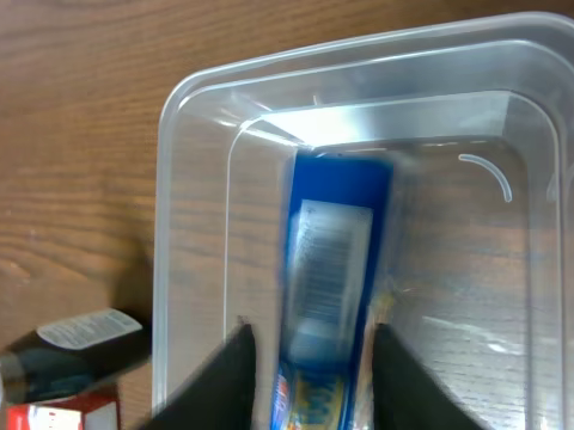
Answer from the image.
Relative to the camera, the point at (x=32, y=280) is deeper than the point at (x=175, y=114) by 7.3 centimeters.
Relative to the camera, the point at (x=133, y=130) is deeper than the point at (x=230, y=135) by 4.0 centimeters.
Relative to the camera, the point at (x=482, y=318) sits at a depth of 17.3 centimeters.
